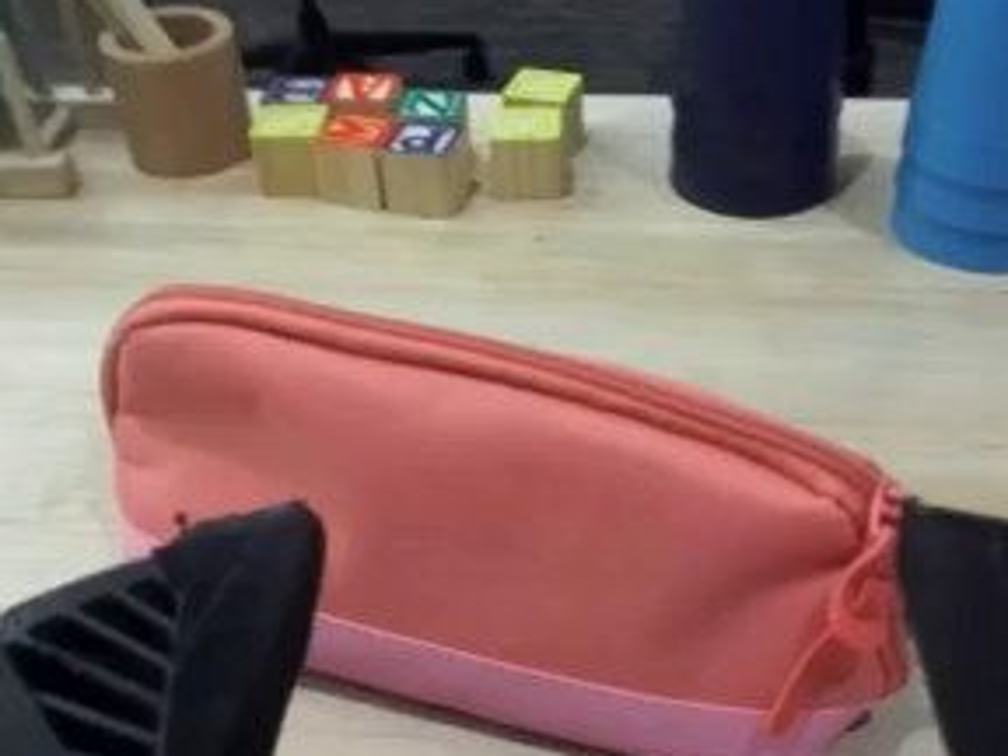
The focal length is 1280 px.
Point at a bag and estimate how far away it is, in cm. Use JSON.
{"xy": [607, 558], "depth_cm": 30.4}
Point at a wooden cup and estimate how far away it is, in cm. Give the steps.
Position in the image: (180, 89)
Edges: (158, 8), (199, 171)
Size in pixels = √((199 - 158)² + (171 - 8)²) = 168 px
True size ≈ 7.8 cm
Distance = focal length · true size / size in pixels = 1280 · 7.8 / 168 = 59.4 cm
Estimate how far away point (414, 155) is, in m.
0.538
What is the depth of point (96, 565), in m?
0.397
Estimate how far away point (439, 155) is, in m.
0.536
